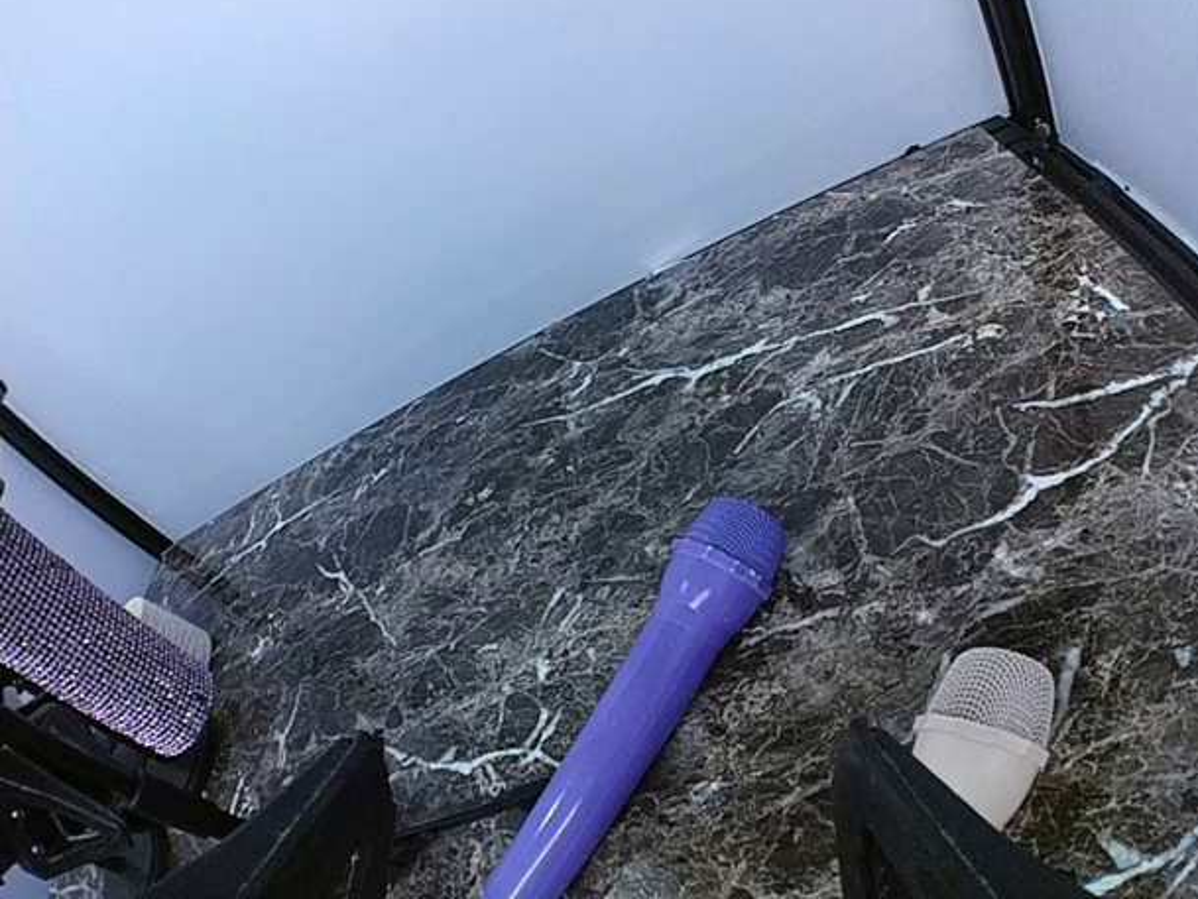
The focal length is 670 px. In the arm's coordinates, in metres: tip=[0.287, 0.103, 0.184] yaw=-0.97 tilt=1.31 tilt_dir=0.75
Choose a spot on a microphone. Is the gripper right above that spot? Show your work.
Microphone: at (986, 726)
Going straight down, the gripper lands at: (856, 877)
Error right in the picture ≈ 0.058 m
Error up in the picture ≈ 0.030 m
Picture right, in the arm's axes = (cos(yaw), sin(yaw)) = (cos(-0.97), sin(-0.97)) = (0.565, -0.825)
Picture up, in the arm's axes = (-sin(yaw), cos(yaw)) = (0.825, 0.565)
Move = error right · picture right + error up · picture up = 0.058 · (0.565, -0.825) + 0.030 · (0.825, 0.565) = (0.058, -0.031) m
New position = tip + move = (0.287, 0.103) + (0.058, -0.031) = (0.345, 0.072) m
Length of the move = √(0.058² + (-0.031)²) = 0.066 m
Lined up (within 0.02 m)? 0.066 ≥ 0.02, so no
